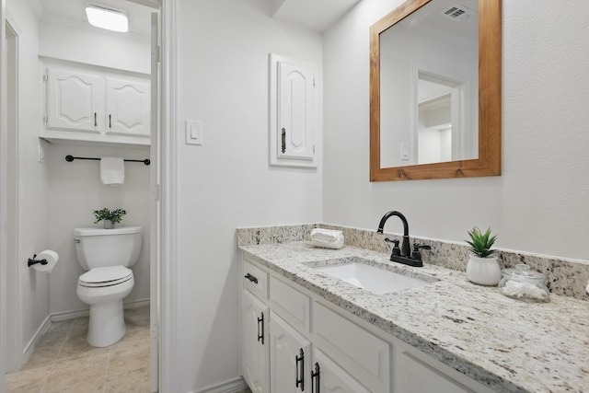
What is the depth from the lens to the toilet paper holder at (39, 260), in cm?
201.8
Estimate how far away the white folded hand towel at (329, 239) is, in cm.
151.8
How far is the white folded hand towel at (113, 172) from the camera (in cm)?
258.4
